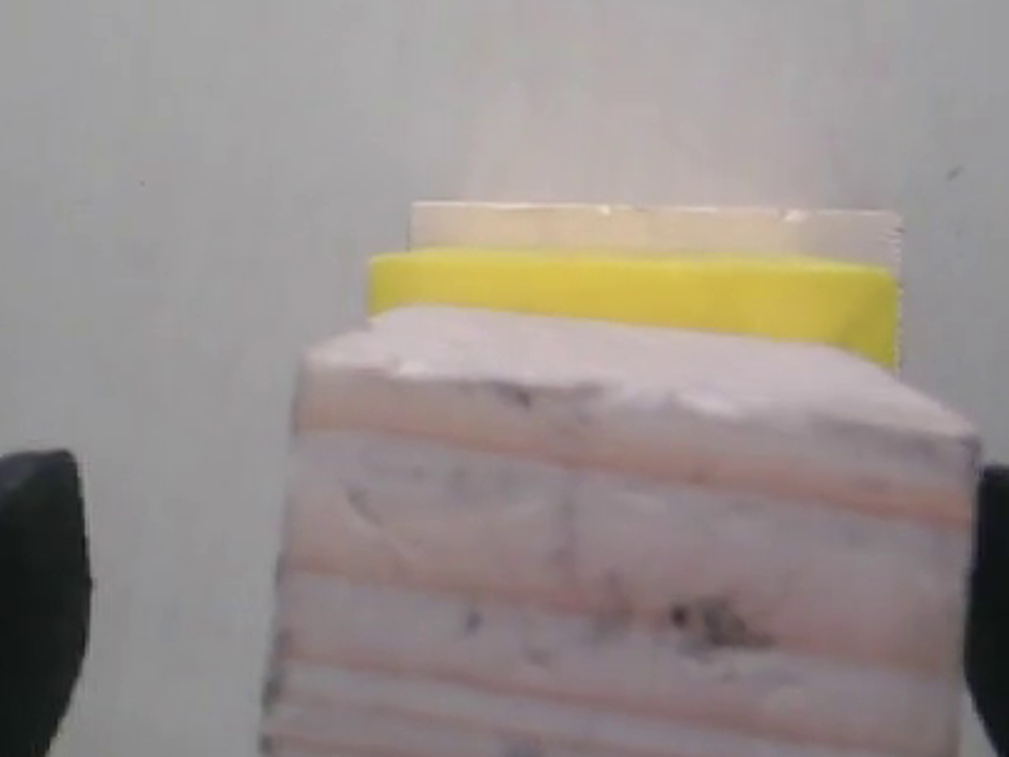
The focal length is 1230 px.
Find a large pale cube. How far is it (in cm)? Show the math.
Pixel: (623, 583)
Edge pixels: (279, 585), (959, 639)
Span in pixels = sqrt((959 - 279)^2 + (639 - 585)^2) = 682 px
Actual span: about 4.9 cm
Distance = focal length * actual span / span in pixels = 1230 * 4.9 / 682 = 8.8 cm
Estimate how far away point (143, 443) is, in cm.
28.1
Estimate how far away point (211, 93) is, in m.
0.281
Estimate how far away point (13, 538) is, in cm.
10.3
